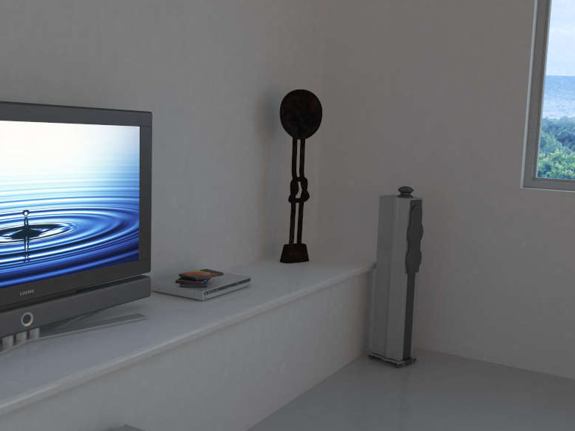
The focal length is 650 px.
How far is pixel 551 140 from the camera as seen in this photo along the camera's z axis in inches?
165

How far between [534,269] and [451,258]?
561 millimetres

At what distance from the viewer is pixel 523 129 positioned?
13.6 ft

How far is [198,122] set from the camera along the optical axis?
3690mm

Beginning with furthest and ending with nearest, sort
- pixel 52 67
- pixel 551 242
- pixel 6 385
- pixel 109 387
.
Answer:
pixel 551 242 > pixel 52 67 > pixel 109 387 > pixel 6 385

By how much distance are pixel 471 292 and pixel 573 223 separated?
2.67 ft

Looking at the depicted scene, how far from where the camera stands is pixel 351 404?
3654 mm

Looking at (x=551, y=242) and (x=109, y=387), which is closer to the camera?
(x=109, y=387)

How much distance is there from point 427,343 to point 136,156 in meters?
2.64

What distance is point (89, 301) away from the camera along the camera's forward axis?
281 centimetres

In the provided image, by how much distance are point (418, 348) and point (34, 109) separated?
10.4 ft

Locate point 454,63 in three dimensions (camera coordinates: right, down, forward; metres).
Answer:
(1.13, -1.02, 4.34)

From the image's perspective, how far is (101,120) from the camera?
2.77m

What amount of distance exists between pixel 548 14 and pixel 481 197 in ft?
4.09

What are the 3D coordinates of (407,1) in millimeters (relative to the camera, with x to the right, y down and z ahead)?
(831, -1476, 4475)

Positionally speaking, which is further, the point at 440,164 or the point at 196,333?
the point at 440,164

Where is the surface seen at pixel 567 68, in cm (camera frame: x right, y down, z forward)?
(179, -94, 410)

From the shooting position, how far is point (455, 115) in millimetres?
4374

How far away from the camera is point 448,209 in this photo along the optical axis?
4457mm

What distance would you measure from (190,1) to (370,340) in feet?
8.40

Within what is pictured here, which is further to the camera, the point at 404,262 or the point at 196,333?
the point at 404,262

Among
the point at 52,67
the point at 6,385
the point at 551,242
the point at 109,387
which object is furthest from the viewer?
the point at 551,242

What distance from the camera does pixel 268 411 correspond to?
11.4 feet
